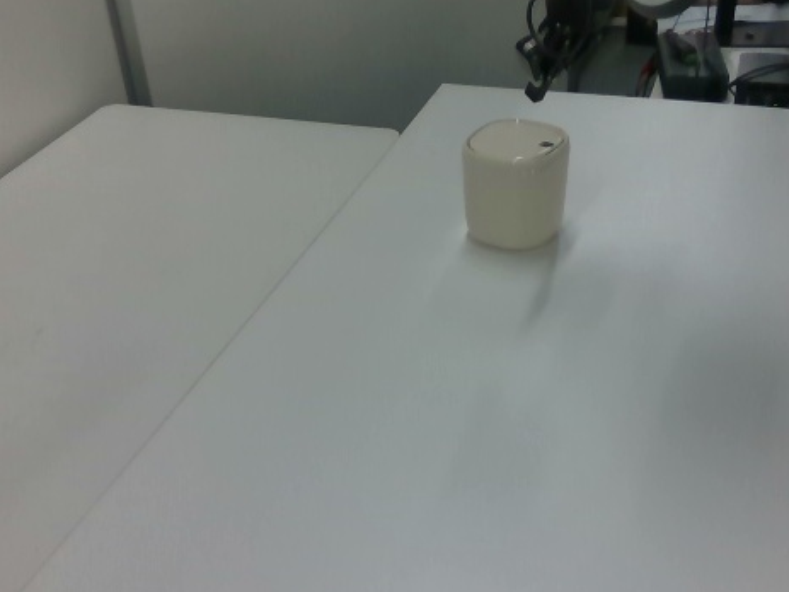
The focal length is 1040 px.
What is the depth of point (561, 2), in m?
1.160
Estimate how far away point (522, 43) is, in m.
1.200
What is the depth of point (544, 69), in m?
1.248
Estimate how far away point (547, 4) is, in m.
1.182
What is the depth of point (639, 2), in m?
1.004
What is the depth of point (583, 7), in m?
1.151
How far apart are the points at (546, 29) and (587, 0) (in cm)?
6.4
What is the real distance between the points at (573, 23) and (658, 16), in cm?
16.4
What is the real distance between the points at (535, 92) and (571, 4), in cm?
14.6
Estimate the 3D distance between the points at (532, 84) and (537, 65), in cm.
5.7
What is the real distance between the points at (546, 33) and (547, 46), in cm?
1.8
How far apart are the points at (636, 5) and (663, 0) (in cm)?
3.1
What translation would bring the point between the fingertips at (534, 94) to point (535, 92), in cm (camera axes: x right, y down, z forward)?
0.0, 0.2, -1.7
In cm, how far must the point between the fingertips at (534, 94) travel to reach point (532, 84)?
2.4
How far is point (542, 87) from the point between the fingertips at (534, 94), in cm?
2.6
